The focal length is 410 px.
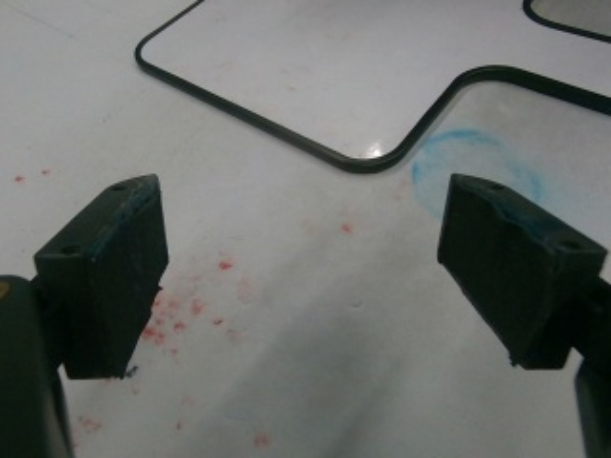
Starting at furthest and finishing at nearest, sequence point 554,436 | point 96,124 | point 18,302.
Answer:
point 96,124
point 554,436
point 18,302

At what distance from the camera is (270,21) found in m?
0.222

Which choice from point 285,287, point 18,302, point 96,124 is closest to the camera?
point 18,302

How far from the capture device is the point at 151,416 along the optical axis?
0.390 ft

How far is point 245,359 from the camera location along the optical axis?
12.7 centimetres

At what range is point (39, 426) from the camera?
47 mm

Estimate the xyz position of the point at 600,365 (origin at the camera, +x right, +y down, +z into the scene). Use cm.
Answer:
(4.8, 2.3, 7.1)

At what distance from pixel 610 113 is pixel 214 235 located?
16.3 cm

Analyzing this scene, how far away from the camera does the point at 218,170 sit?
170mm

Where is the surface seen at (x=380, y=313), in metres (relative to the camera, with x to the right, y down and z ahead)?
(0.024, 0.027, 0.132)

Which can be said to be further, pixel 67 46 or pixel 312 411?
pixel 67 46

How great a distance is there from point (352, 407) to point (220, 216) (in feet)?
0.269

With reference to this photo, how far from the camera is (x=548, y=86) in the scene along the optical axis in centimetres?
17.8

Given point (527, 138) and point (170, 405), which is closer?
point (170, 405)

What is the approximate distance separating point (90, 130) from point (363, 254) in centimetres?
14.2

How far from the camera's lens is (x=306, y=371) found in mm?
124

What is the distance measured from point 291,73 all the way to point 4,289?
159 mm

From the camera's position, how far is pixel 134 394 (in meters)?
0.123

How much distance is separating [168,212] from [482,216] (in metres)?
0.114

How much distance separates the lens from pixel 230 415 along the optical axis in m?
0.118

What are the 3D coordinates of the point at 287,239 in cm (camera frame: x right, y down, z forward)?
(-0.7, 0.4, 15.0)

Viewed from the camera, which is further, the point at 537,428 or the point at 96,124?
the point at 96,124

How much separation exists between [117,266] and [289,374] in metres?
0.066
